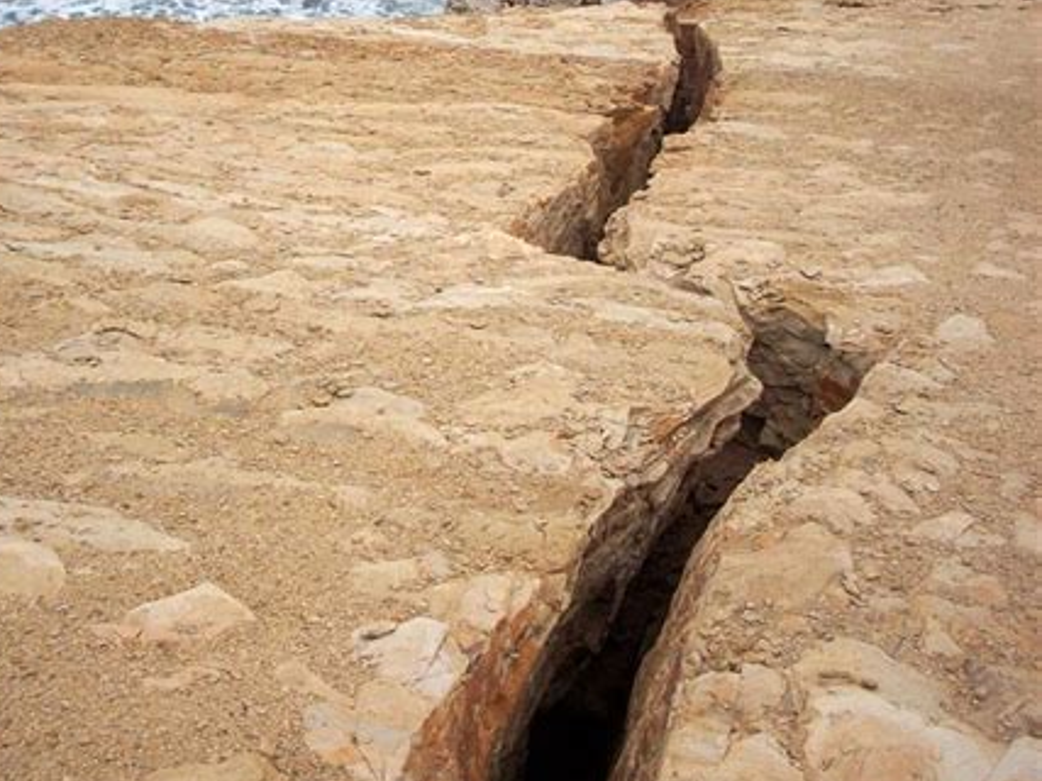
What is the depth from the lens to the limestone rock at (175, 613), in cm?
276.5
